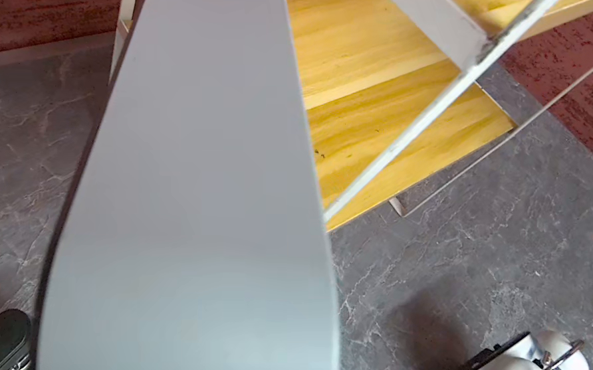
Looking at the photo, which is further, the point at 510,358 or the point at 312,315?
the point at 510,358

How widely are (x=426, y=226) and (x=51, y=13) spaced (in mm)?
490

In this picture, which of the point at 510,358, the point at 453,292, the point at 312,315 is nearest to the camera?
the point at 312,315

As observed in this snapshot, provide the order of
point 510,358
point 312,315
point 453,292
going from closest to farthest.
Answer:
point 312,315 → point 510,358 → point 453,292

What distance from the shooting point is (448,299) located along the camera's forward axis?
1.779ft

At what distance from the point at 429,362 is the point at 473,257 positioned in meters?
0.143

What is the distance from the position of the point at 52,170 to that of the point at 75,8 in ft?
0.651

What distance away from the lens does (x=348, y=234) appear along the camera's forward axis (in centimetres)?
52.4

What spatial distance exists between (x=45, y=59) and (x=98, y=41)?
74mm

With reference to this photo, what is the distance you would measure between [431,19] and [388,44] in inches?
12.33

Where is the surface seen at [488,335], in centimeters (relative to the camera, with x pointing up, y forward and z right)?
(-13.2, 54.3, 17.8)

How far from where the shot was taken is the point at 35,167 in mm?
389

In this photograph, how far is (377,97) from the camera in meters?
0.391

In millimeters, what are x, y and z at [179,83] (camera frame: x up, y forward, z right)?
(19, 86, -23)

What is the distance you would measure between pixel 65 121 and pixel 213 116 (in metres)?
0.413

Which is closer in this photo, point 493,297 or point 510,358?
point 510,358

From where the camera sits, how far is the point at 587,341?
59.9 centimetres

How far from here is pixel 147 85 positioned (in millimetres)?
83

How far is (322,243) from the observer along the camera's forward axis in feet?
0.236

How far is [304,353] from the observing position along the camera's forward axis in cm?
6.5

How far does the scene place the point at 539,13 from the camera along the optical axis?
119 mm

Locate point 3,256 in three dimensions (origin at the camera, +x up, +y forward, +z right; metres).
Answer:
(-0.060, 0.344, -0.245)
